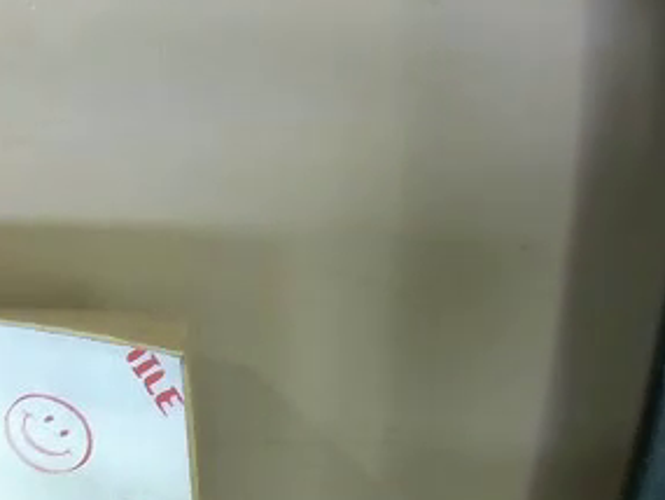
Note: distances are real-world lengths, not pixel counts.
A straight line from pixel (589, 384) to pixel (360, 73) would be 0.073 meters long.
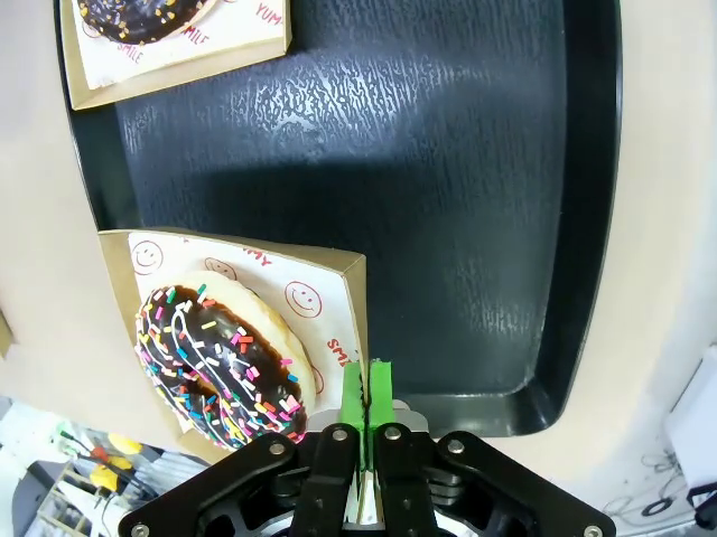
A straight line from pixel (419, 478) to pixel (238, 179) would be 0.183 meters long.
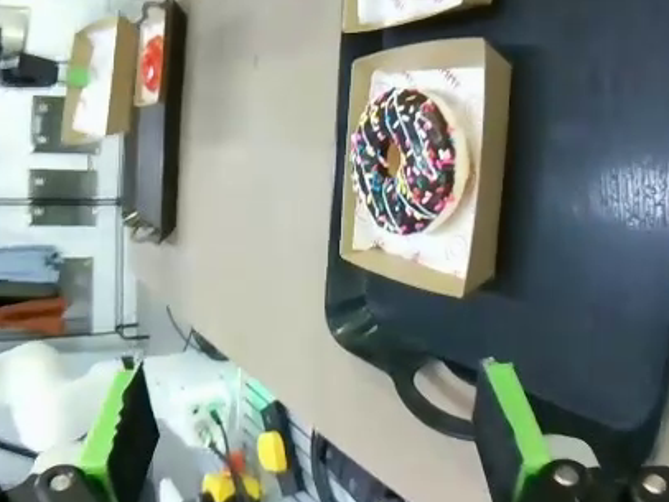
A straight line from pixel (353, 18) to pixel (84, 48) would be 0.401 meters long.
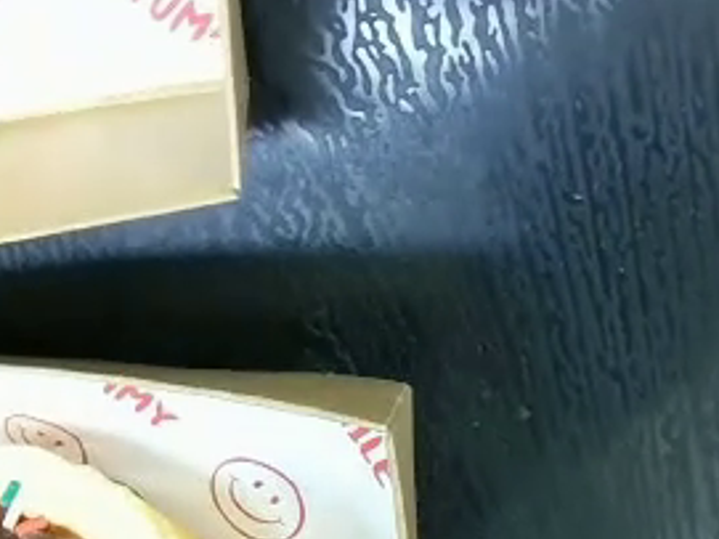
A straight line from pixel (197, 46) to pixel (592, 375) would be 0.083 meters long.
